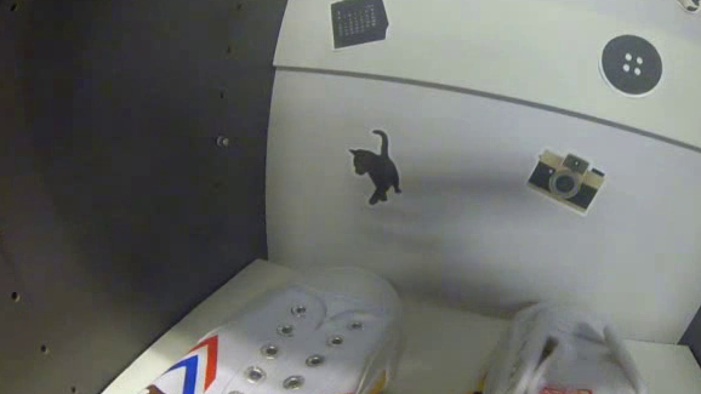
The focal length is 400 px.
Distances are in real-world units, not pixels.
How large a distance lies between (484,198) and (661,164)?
0.116 metres

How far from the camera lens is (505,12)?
0.668ft

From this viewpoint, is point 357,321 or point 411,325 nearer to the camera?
point 357,321

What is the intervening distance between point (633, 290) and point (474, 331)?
0.385 feet

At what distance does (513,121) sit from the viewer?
0.219m

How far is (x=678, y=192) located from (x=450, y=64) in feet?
0.561

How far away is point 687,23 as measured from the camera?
15.6cm

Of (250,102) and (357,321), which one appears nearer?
(357,321)

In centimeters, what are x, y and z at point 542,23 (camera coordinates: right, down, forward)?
(10.1, -12.2, 19.6)

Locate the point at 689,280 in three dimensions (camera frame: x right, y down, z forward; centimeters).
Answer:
(22.5, 6.3, 19.2)

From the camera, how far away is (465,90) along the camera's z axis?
22.6 cm

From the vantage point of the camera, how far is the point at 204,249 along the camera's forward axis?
25.2 cm

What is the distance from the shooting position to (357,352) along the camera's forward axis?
0.170 m

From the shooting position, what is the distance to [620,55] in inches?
7.11

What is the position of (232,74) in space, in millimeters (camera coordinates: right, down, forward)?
(-81, -86, 235)

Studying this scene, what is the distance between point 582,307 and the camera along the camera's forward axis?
0.231m

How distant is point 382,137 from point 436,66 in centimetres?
6.2

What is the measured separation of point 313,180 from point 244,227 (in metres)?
0.066

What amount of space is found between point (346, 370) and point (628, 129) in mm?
215

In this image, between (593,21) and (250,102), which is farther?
(250,102)

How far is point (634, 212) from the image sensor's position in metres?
0.199
